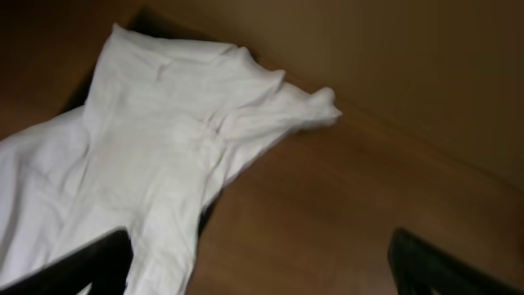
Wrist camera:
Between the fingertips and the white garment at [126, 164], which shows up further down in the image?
In the image, the fingertips appear further down.

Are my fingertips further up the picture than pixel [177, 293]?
Yes.

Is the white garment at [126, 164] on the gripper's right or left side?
Looks like left.

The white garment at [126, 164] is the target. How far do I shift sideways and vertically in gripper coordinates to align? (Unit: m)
The gripper should go 0.174 m to the left and 0.096 m down.

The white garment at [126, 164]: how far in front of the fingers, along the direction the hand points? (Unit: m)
Close to 0.225 m.

